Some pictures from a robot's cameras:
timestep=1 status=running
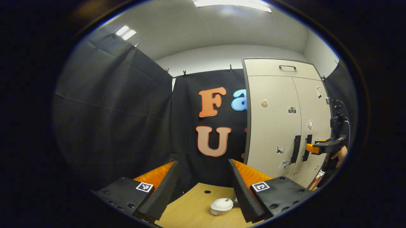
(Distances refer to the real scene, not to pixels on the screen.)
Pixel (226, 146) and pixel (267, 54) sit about 194 cm from each other.
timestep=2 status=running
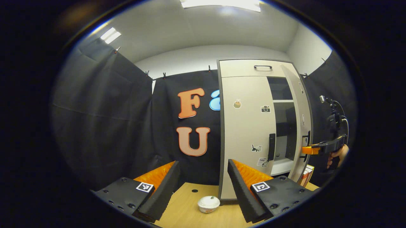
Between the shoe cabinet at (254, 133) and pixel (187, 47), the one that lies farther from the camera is pixel (187, 47).
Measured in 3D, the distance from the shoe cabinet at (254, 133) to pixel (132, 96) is 94 cm.
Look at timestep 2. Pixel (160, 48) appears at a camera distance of 173 cm.
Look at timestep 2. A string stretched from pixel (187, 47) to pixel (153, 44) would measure 81 cm.
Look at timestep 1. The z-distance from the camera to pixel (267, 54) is 127 cm.
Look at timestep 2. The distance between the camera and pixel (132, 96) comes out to 72 cm.
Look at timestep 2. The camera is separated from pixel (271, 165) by 36 cm.
